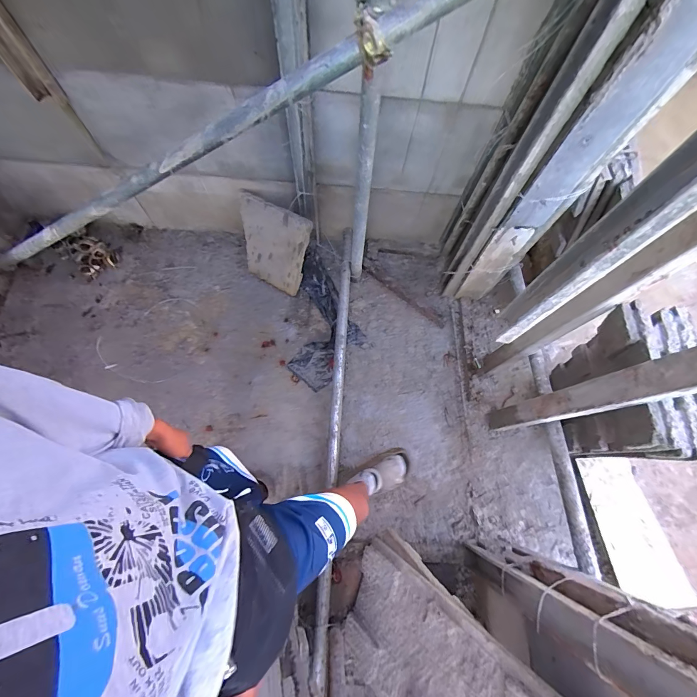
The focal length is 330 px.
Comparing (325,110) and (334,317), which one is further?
(334,317)

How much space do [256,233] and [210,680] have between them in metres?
1.367

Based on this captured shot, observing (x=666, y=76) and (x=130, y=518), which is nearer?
(x=130, y=518)

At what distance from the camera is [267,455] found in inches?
51.94

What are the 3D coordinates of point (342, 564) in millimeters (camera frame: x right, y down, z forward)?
(-20, 767, 1183)

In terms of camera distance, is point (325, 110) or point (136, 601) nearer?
point (136, 601)

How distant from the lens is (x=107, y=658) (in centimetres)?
23.2

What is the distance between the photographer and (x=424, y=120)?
3.488ft

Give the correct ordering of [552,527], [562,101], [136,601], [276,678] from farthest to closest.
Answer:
[552,527] > [562,101] > [276,678] > [136,601]

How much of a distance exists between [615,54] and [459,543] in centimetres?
142.9

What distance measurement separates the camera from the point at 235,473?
2.607 ft

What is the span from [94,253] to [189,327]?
526mm

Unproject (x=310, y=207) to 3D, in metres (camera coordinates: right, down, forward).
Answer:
(-0.157, -0.587, 1.387)

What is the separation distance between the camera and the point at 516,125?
0.966m

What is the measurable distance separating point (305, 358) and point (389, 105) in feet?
3.112

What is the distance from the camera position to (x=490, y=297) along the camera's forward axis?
1590mm

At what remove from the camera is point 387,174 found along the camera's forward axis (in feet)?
4.184

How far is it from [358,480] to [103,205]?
1.171 metres

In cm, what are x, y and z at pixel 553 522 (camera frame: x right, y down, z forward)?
(79.4, 67.2, 129.1)

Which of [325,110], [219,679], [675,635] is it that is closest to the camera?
[219,679]

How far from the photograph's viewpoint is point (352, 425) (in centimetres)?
137.9

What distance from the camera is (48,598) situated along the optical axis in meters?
0.217

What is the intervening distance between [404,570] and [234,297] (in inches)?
49.21
